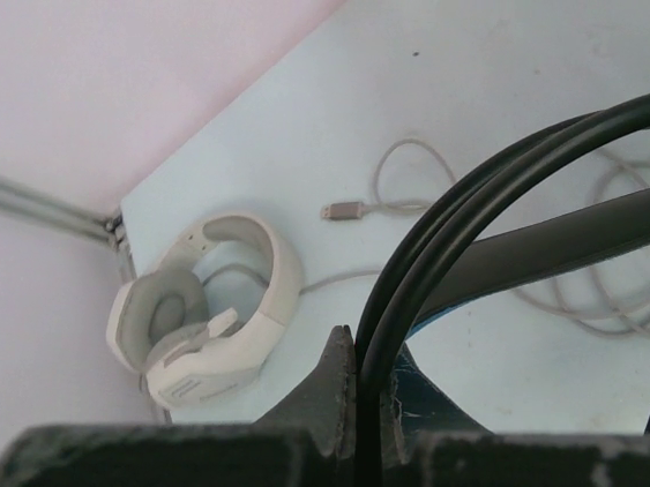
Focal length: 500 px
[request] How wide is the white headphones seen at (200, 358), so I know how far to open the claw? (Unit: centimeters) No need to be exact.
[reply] About 18cm across.
